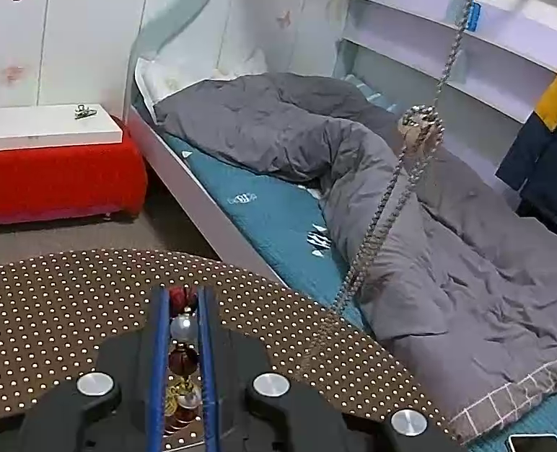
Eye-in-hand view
From the lens, pixel (218, 114) is about 150 cm away.
The camera sees pixel (354, 434) at a depth of 8 cm.
Seen from the camera, pixel (164, 13) lies at a depth of 160 cm.
The scene depth at pixel (211, 24) is 175 cm.
